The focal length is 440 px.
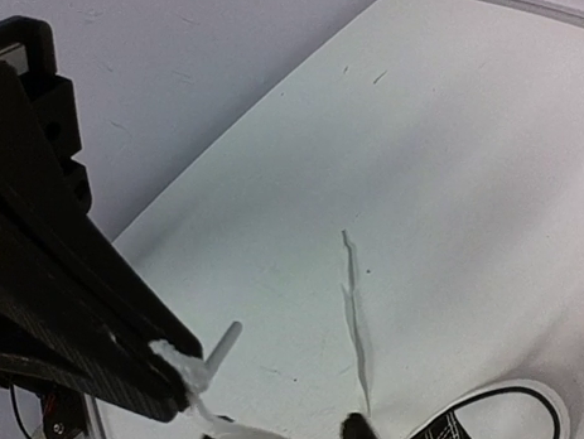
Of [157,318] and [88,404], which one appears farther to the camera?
[88,404]

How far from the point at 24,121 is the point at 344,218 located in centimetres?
35.5

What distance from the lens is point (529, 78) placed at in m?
0.389

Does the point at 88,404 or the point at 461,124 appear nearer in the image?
the point at 461,124

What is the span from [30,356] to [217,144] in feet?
1.787

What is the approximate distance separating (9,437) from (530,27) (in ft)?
2.856

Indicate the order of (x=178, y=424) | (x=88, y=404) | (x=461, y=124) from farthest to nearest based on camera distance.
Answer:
(x=88, y=404)
(x=461, y=124)
(x=178, y=424)

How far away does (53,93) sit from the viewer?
119 mm

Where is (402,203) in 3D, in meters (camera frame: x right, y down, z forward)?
(0.102, -0.014, 0.391)

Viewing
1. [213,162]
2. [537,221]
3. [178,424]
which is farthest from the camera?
[213,162]

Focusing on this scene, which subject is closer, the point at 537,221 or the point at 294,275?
the point at 537,221

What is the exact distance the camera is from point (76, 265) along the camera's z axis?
68mm

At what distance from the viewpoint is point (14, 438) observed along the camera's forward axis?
1.541ft

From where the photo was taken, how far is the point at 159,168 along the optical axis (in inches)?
24.38

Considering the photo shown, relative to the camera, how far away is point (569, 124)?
33.8 cm

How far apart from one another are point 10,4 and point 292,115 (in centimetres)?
39.2

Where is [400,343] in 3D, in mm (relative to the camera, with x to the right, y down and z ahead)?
(83, 95, 318)

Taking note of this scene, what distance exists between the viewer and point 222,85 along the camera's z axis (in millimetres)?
605

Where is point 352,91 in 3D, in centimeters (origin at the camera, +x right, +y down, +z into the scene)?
(7.5, -15.8, 51.9)

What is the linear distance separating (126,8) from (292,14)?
245 millimetres

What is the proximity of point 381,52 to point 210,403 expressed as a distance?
1.529ft

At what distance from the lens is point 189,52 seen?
1.827 ft

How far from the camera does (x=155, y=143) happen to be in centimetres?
59.7
